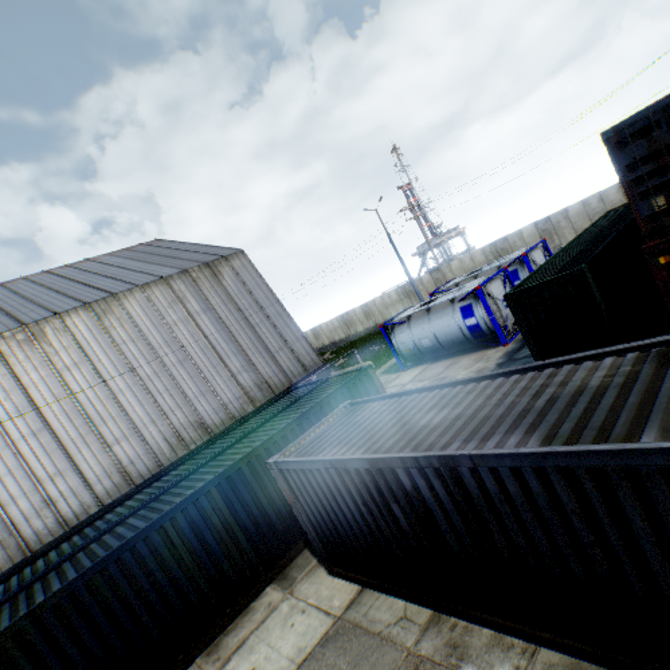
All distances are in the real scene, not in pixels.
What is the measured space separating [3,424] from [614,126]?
82.9ft

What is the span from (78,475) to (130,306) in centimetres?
921

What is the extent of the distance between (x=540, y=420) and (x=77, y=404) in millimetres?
22348

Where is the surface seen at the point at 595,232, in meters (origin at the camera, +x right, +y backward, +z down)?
(10.65, -16.86, -4.15)

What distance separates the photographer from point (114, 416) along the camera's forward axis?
22.1m

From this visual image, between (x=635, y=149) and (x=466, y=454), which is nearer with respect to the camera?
(x=466, y=454)

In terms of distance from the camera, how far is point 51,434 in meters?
20.7

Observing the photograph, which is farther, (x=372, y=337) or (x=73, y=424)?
(x=372, y=337)

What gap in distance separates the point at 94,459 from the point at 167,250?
17.8m

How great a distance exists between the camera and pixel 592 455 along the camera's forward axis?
12.9 ft

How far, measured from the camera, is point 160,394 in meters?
23.5

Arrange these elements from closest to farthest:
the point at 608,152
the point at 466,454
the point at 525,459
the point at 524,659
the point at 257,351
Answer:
the point at 525,459
the point at 466,454
the point at 524,659
the point at 608,152
the point at 257,351

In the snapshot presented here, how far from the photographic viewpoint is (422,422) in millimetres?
7173

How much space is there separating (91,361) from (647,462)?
80.0 feet

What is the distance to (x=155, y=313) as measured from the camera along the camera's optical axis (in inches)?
999

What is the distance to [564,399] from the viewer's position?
534 cm

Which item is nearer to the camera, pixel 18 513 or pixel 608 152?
pixel 608 152

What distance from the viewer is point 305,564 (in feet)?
34.9

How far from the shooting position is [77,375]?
2224cm

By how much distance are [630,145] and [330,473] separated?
33.2ft

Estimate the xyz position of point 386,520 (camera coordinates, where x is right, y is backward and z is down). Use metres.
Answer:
(0.88, -7.13, 3.11)

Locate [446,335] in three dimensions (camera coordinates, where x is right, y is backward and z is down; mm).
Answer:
(5606, -21066, 12)

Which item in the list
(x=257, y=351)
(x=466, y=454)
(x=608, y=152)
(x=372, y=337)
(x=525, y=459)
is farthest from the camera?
(x=372, y=337)
